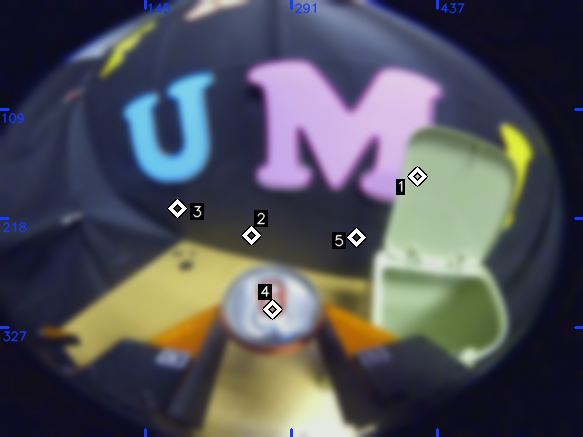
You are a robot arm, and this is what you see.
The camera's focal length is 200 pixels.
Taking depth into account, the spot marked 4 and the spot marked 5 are 0.371 m apart.
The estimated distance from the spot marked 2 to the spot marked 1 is 0.437 m.
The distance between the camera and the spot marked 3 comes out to 0.524 m.
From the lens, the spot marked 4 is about 0.088 m away.
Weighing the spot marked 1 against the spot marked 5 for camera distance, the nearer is the spot marked 1.
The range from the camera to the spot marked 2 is 0.523 m.
